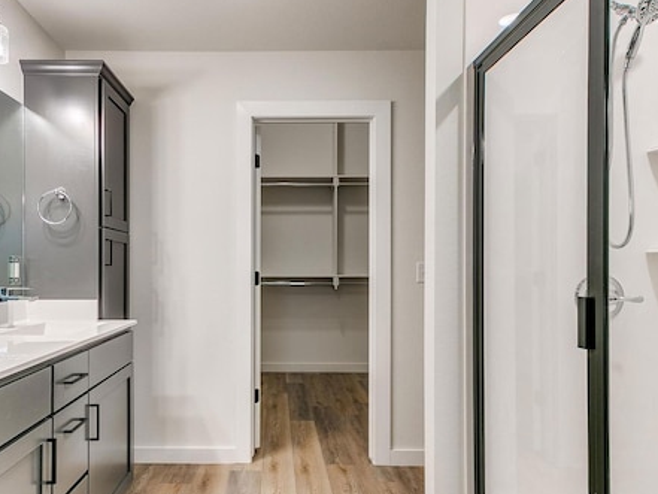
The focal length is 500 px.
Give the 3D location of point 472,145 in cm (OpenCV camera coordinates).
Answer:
(54, -38, 199)

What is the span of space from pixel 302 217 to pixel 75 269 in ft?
10.2

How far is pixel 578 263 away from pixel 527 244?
0.92 feet

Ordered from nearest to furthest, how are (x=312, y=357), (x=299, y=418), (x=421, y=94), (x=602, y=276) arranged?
(x=602, y=276), (x=421, y=94), (x=299, y=418), (x=312, y=357)

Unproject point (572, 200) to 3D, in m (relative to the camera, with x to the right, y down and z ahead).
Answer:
(0.65, -0.12, 1.44)

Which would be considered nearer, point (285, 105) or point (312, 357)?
point (285, 105)

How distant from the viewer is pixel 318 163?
5.17 metres

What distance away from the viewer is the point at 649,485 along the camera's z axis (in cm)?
156

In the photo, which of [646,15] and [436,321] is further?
[436,321]

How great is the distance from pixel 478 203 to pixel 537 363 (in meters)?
0.63

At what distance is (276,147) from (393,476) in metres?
3.40

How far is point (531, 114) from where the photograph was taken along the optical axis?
167 centimetres

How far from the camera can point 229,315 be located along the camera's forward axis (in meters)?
2.97

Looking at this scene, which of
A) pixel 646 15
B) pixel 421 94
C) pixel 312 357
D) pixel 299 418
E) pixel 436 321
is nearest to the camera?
pixel 646 15

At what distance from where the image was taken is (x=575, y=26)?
1444 millimetres

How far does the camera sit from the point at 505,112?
1800 millimetres

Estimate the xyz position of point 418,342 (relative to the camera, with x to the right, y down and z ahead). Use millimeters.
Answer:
(522, 569, 3029)

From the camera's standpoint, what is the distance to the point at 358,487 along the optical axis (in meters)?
2.66

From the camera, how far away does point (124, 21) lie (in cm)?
263

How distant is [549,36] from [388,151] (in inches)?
59.3

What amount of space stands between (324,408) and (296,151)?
8.35 ft

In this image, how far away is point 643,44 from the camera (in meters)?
1.54

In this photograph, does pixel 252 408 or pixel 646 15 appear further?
pixel 252 408
